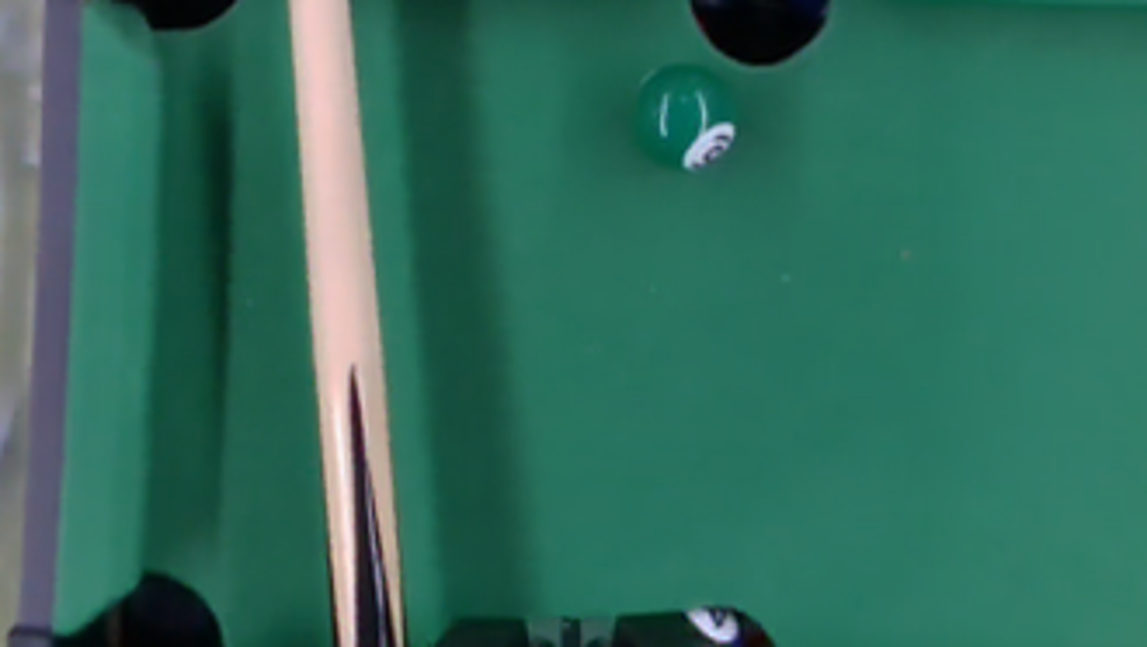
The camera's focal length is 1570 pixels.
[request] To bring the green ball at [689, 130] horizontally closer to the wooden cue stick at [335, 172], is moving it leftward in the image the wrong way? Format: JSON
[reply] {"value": "no"}
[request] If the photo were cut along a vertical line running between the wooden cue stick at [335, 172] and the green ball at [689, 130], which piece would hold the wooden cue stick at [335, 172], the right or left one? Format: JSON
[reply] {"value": "left"}
